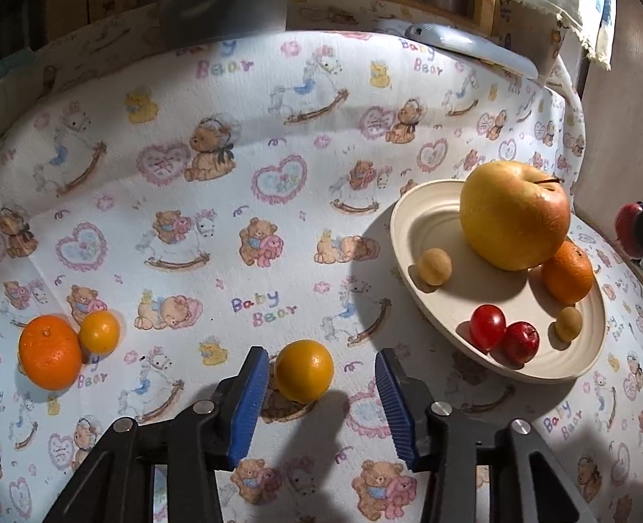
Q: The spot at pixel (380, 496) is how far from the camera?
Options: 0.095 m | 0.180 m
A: 0.095 m
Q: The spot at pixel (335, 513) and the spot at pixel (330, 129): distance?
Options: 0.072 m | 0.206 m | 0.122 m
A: 0.206 m
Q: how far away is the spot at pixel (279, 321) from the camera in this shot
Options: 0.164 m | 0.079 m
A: 0.164 m
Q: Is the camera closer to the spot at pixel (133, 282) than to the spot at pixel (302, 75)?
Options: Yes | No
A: No
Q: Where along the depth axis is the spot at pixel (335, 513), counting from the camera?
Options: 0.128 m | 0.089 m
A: 0.089 m
